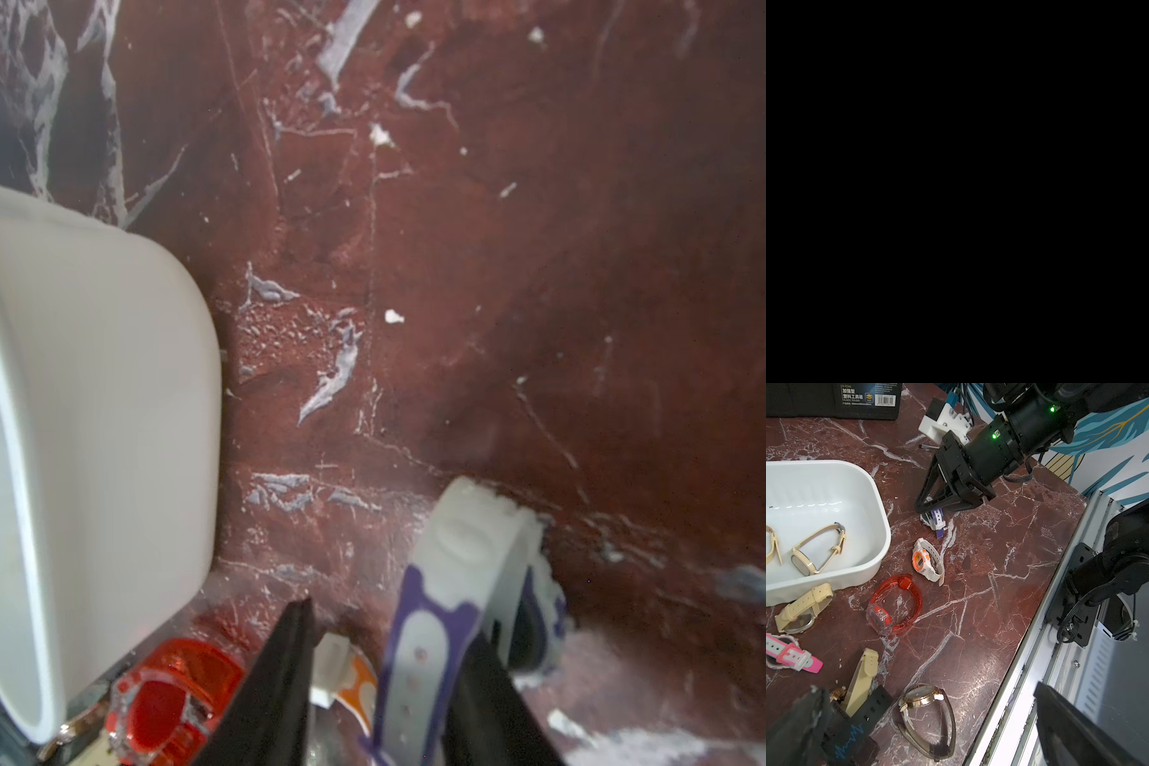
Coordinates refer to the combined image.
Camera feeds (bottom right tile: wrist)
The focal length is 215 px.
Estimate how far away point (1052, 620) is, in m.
0.337
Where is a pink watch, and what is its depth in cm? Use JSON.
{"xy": [781, 652], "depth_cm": 20.8}
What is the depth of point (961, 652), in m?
0.290
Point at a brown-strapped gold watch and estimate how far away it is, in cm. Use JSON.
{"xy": [927, 714], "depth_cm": 25.0}
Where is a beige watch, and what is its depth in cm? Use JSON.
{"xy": [804, 611], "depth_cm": 23.3}
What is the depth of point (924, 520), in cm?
36.1
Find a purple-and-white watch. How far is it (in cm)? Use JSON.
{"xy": [936, 521], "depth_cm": 35.0}
